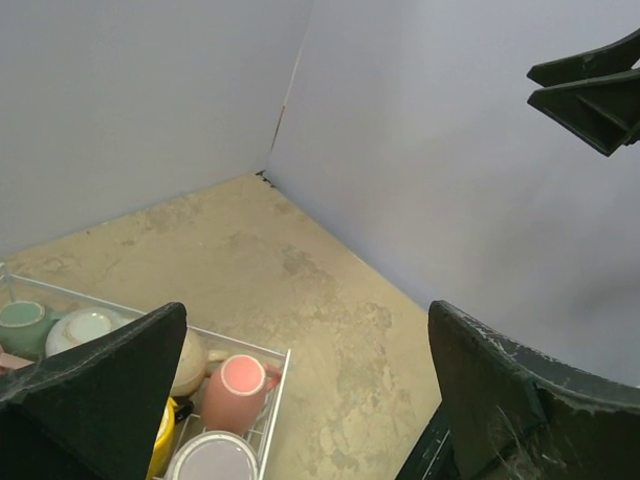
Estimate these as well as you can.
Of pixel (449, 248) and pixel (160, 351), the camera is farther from pixel (449, 248).
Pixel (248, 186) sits one hundred five centimetres from the camera.
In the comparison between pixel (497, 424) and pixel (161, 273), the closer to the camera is pixel (497, 424).
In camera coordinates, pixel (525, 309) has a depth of eighty-three centimetres.
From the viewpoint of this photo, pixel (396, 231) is ninety-five centimetres away.
